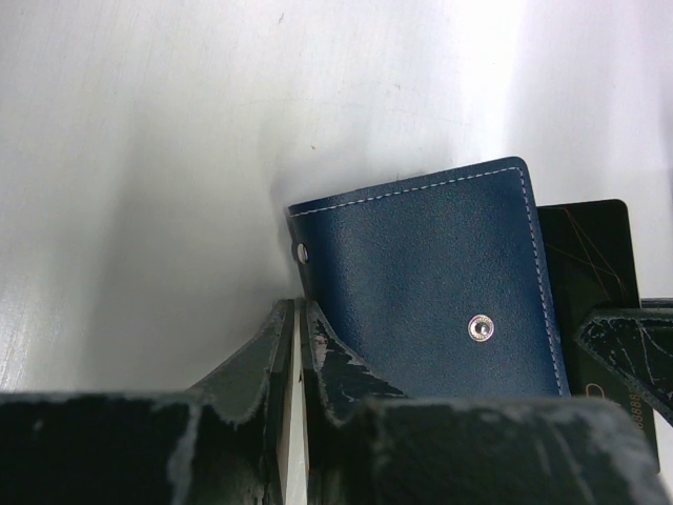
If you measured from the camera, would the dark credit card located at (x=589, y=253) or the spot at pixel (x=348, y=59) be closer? The dark credit card located at (x=589, y=253).
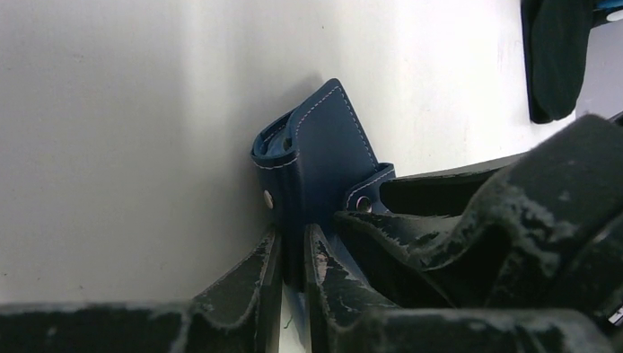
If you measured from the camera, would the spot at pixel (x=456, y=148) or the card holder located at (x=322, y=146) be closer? The card holder located at (x=322, y=146).
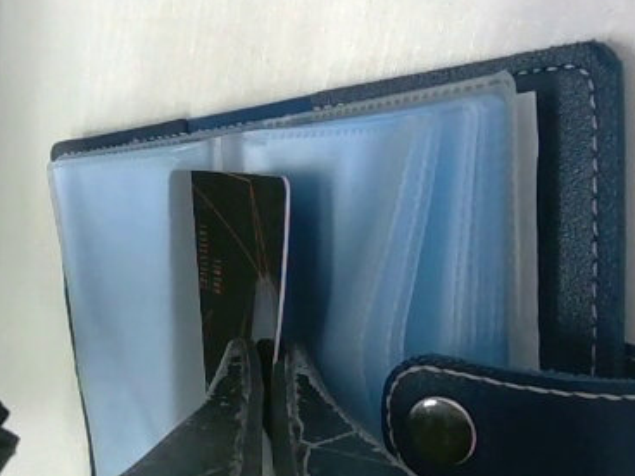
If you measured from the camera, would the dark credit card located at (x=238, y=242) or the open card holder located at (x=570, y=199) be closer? The open card holder.
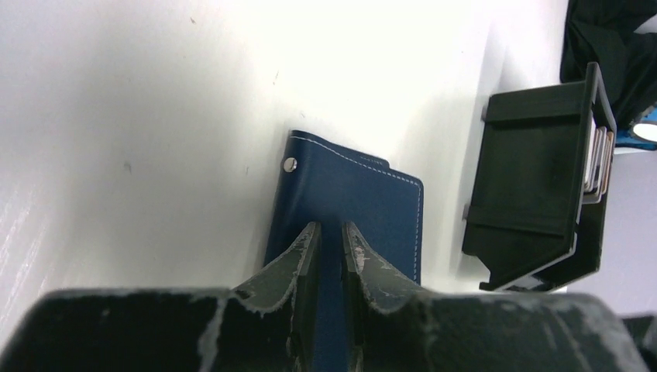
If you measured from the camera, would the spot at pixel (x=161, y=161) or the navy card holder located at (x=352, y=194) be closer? The spot at pixel (x=161, y=161).
